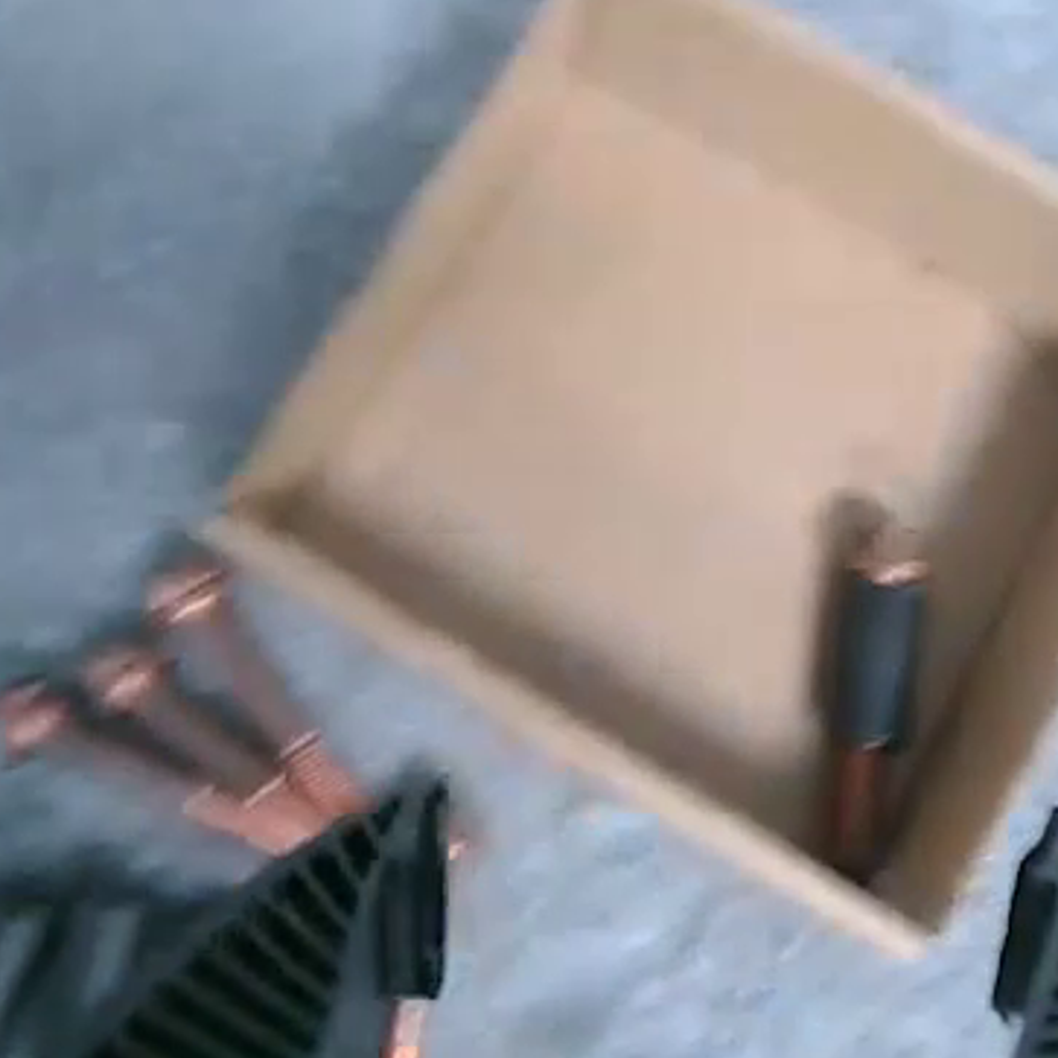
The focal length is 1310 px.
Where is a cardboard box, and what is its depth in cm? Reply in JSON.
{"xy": [715, 287], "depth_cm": 30.7}
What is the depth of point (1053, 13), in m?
0.33
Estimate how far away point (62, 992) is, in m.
0.26
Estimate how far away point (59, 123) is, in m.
0.30
